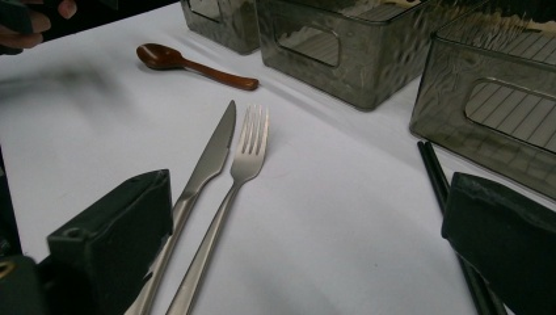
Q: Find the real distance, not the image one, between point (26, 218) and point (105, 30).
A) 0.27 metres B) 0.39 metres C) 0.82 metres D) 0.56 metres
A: B
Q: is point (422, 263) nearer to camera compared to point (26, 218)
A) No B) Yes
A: B
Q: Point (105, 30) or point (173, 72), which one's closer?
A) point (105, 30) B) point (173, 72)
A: B
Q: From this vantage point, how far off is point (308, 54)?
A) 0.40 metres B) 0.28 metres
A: B
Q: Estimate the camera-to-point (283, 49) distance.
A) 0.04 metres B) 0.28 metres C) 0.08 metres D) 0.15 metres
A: B
